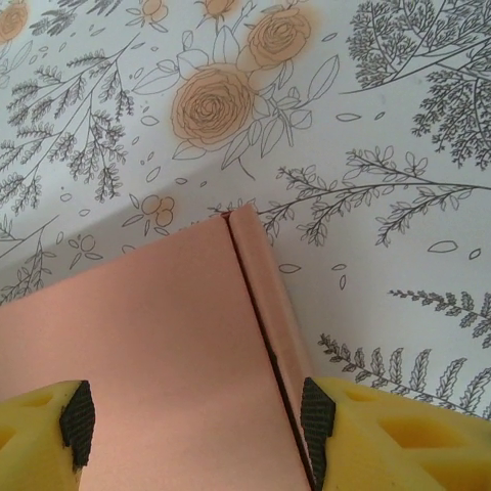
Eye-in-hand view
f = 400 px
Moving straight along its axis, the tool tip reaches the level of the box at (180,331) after 2.7 cm.
